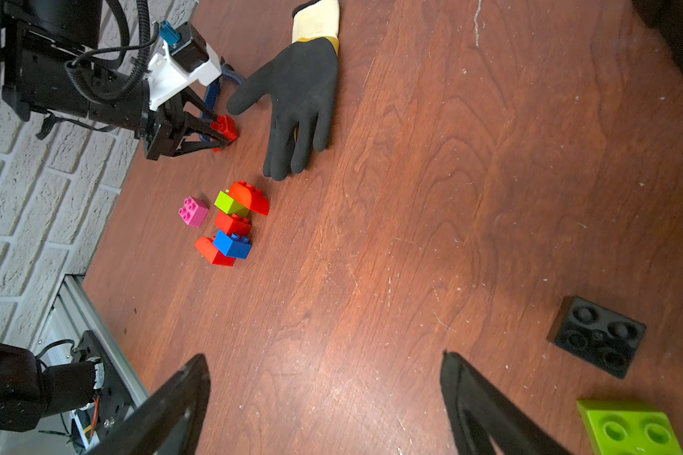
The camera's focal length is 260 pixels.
Operator: is the robot's gripper to the right of the lime green brick @ (x=227, y=204)? (yes/no)
Robot: yes
Operator: gripper close to the blue brick @ (x=234, y=245): should it move right or left to back off?
Robot: right
